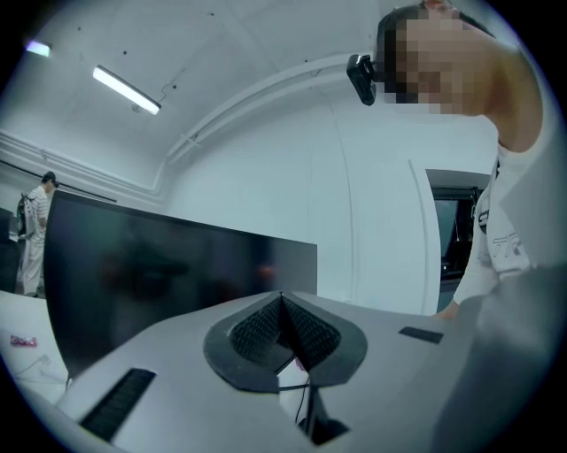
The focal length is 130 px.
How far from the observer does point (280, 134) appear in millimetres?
1403

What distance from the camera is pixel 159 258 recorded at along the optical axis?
125 millimetres

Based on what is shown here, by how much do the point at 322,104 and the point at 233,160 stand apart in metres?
1.36

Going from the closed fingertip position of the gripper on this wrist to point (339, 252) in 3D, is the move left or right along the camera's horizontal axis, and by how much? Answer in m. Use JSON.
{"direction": "right", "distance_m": 0.415}

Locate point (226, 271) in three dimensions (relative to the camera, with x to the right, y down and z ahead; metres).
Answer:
(-0.089, 0.071, 0.199)

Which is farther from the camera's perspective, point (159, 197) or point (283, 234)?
point (159, 197)

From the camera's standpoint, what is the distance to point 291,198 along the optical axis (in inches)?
46.46

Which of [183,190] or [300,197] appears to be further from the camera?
[183,190]

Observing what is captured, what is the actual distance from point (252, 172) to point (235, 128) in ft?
3.88

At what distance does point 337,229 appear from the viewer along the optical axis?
0.96 meters

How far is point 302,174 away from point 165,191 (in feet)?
10.47

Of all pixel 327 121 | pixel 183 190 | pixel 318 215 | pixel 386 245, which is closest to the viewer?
pixel 386 245

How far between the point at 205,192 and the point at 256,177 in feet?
3.16

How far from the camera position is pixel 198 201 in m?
1.89

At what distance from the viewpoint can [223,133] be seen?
2021mm

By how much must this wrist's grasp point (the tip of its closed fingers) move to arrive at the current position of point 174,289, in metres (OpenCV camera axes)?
(-0.143, 0.027, 0.024)

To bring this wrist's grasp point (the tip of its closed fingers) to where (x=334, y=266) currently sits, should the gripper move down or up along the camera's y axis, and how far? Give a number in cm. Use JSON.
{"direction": "down", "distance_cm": 24.0}

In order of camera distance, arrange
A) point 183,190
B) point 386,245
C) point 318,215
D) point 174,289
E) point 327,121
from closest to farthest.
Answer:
1. point 174,289
2. point 386,245
3. point 318,215
4. point 327,121
5. point 183,190

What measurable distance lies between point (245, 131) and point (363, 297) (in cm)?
242.2

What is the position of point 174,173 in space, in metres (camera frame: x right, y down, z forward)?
(-2.581, -1.287, 2.604)

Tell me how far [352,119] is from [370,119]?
0.609ft

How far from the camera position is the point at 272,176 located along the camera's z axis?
132.8cm

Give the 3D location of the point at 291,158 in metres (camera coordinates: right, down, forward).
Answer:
(0.093, -0.692, 1.266)

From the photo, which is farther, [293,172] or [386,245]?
[293,172]

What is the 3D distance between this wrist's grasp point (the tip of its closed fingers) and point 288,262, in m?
0.23

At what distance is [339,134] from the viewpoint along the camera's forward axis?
42.28 inches

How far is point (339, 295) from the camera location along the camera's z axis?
2.814 ft
